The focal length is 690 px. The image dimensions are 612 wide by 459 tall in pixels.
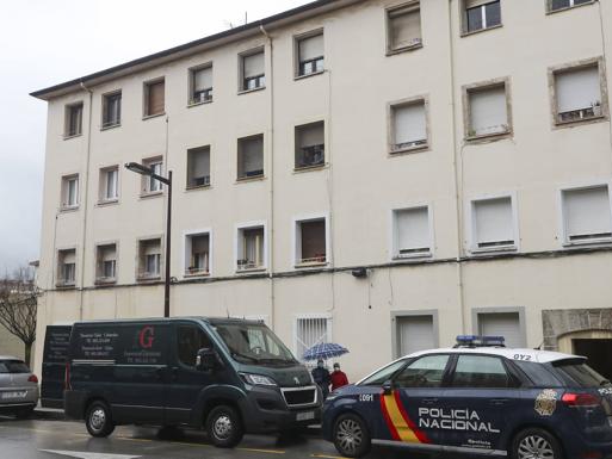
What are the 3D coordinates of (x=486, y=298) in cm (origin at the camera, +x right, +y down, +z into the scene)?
(412, 158, 1568)

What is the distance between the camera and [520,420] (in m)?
8.68

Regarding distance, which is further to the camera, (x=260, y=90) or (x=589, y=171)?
(x=260, y=90)

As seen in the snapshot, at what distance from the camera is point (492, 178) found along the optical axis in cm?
1603

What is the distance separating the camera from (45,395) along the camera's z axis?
56.3ft

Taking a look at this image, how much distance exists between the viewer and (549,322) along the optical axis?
48.5 ft

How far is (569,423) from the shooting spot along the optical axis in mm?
8303

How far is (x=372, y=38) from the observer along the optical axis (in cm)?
1861

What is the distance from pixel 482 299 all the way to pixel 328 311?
424 centimetres

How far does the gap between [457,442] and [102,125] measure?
63.8ft

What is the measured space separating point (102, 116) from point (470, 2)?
13937 millimetres

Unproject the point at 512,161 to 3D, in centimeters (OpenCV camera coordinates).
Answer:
(476, -157, 1582)

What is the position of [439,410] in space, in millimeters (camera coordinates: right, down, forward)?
(1830, 2484, 9411)

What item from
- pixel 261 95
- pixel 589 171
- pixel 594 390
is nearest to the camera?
pixel 594 390

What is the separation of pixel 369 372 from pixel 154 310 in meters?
8.06

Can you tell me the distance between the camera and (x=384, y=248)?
57.2 feet

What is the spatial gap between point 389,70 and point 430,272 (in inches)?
217

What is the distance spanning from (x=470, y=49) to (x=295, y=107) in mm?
5306

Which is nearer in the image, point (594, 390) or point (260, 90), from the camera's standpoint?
point (594, 390)

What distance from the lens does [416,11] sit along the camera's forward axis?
18.2 m

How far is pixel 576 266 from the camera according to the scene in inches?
574

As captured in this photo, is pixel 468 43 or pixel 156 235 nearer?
pixel 468 43

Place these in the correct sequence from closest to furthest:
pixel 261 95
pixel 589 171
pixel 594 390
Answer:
pixel 594 390 → pixel 589 171 → pixel 261 95
